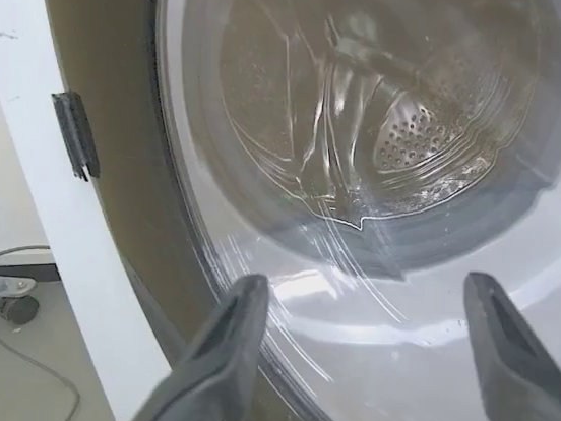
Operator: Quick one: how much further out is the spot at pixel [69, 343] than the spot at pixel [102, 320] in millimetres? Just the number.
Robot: 442
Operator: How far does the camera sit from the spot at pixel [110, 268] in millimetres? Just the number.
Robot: 477
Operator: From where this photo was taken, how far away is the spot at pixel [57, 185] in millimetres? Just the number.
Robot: 443
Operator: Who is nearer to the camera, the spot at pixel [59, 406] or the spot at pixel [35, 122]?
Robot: spot at pixel [35, 122]
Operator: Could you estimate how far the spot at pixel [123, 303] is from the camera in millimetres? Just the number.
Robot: 494
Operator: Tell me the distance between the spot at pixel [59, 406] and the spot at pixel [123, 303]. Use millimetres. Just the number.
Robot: 425
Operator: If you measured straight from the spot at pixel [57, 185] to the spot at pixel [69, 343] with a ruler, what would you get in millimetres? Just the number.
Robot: 600
